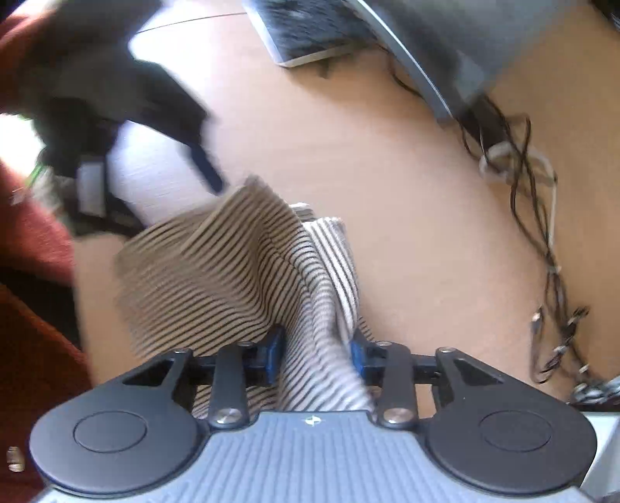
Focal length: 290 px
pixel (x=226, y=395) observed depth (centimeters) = 6
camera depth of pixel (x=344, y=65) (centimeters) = 32
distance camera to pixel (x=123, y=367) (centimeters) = 20
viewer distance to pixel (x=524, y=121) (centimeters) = 31
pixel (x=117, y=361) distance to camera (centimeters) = 20
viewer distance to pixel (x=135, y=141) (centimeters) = 25
